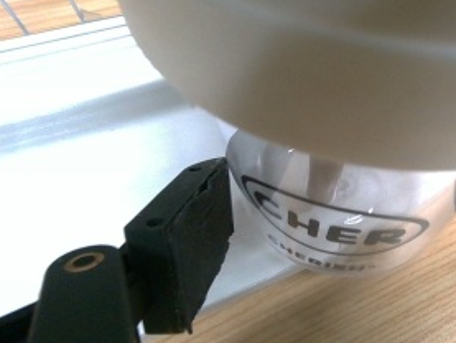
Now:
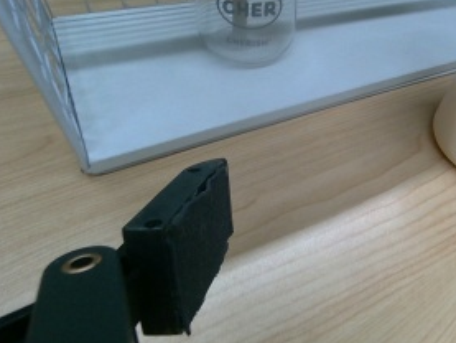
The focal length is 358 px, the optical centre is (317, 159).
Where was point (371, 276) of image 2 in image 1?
out of view
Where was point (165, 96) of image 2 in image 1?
[123, 221]
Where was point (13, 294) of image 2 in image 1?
out of view
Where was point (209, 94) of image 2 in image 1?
hidden
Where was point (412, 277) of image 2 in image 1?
out of view
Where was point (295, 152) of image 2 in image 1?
[366, 327]
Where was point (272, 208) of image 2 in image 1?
out of view
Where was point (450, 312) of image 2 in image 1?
out of view
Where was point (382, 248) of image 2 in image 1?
out of view
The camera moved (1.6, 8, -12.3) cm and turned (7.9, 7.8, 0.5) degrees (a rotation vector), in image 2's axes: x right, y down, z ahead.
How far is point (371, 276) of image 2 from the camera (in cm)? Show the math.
Match in image 1: out of view, so can't triangulate
Depth ≈ 19.3 cm
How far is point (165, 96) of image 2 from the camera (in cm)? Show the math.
Match in image 1: (123, 221)
Lens distortion: small
With the camera's turn undone = (123, 221) rotated by (-7.9, -7.8, -0.5) degrees = (46, 284)
Shift in y = 284 − 96 = 188 px
Pixels from centre = 284 − 159 = 125 px
Depth = (focal length × move down − pixels from centre × move ahead) ÷ shift = (358 × 8 − 125 × (-12.3)) ÷ 188 = (2864 − (-1537.5)) ÷ 188 = 4401.5 ÷ 188 = 23.4 cm
